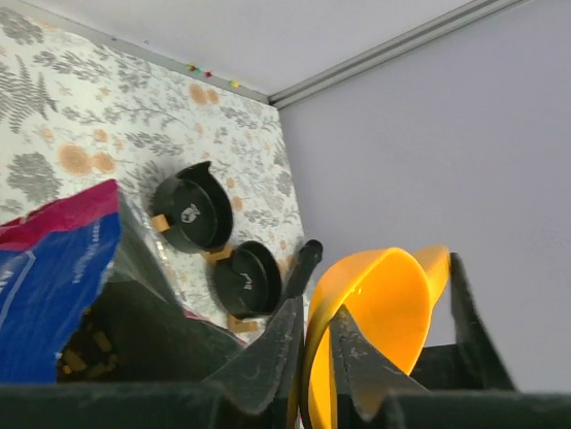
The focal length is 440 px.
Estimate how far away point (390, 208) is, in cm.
91.8
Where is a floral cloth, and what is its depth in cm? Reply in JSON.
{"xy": [29, 113], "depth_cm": 51.5}
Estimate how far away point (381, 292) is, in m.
0.193
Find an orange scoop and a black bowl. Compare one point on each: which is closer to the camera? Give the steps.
Orange scoop: at (388, 283), depth ≈ 19.2 cm
Black bowl: at (190, 198), depth ≈ 67.3 cm
Comparison: 19.2 < 67.3
Closer to the camera: orange scoop
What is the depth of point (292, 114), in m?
1.011
